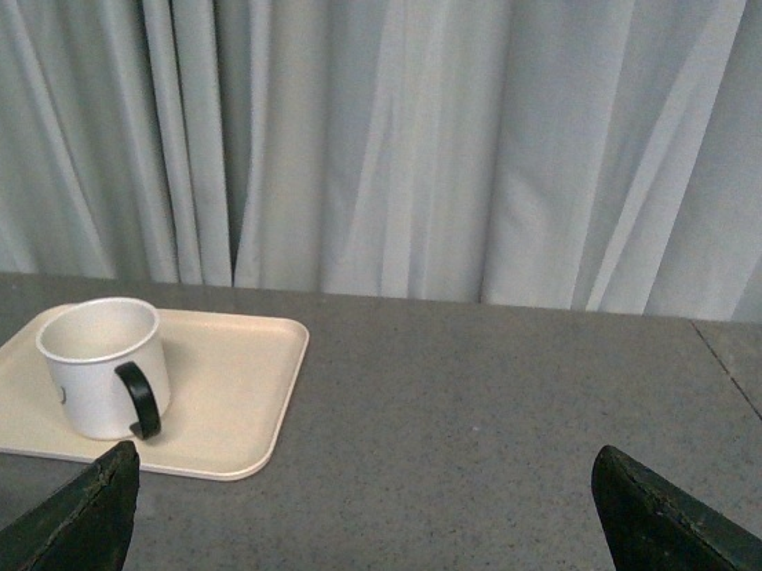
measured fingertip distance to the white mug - 34.6 centimeters
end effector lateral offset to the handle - 13.8 centimeters to the left
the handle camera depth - 40.8 centimeters
